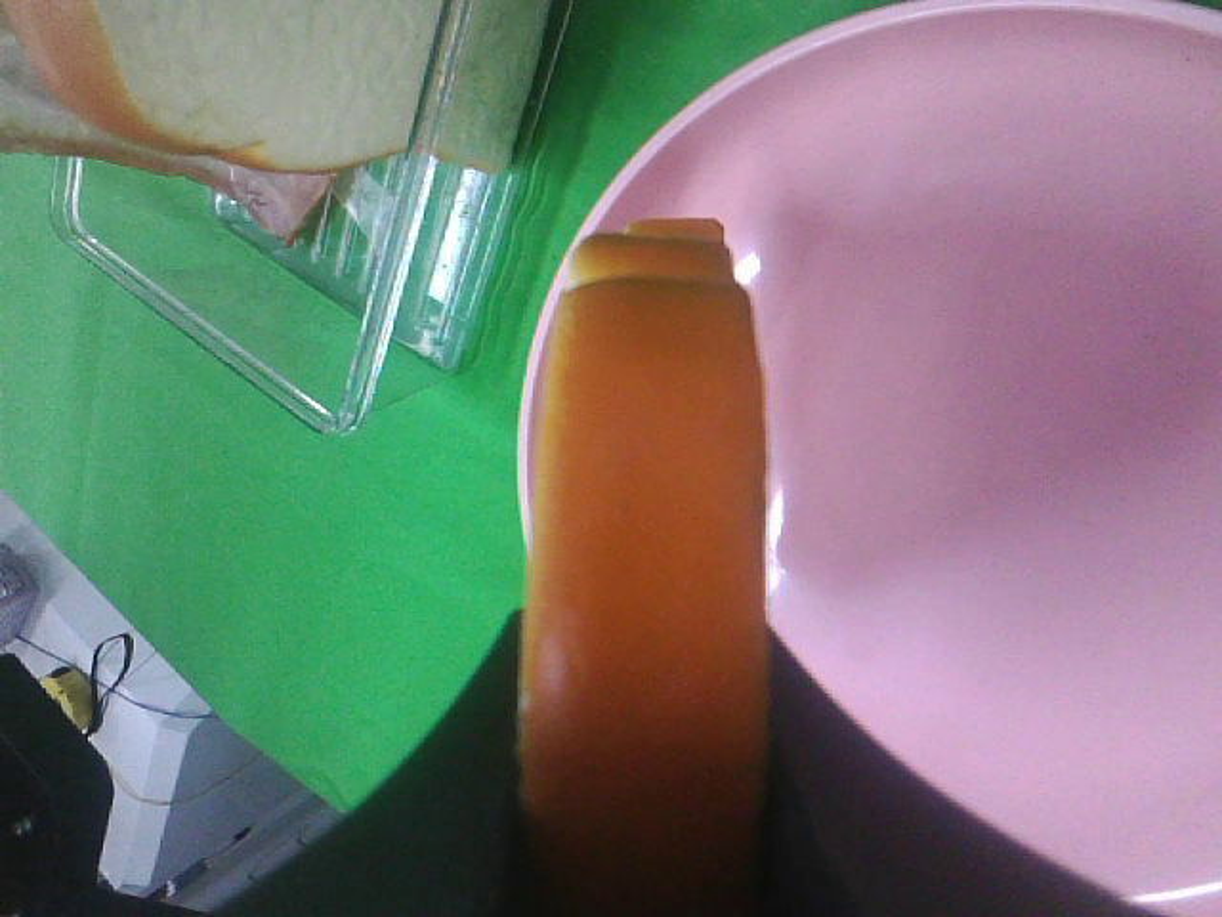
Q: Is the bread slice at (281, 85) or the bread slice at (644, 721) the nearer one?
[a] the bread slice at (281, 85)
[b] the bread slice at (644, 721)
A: [b]
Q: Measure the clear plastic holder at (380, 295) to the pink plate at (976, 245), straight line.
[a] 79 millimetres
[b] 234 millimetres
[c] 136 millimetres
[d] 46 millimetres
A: [c]
